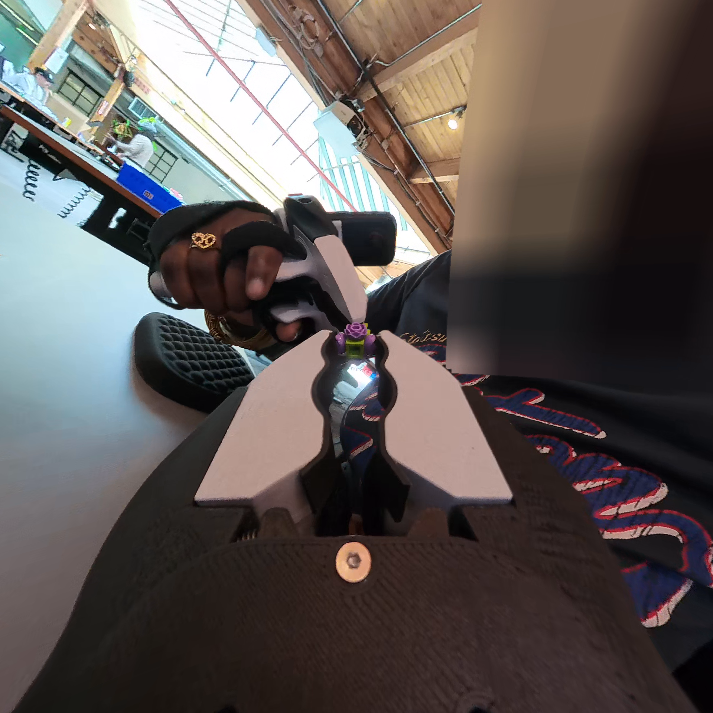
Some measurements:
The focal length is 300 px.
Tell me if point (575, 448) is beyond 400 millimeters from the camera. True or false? false
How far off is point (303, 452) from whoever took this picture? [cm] ~7.3 centimeters
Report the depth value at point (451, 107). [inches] ~125.5 inches
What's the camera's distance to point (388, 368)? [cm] ~10.1 centimeters
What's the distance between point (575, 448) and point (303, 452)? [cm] ~22.3 centimeters
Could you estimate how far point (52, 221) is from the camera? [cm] ~46.6 centimeters
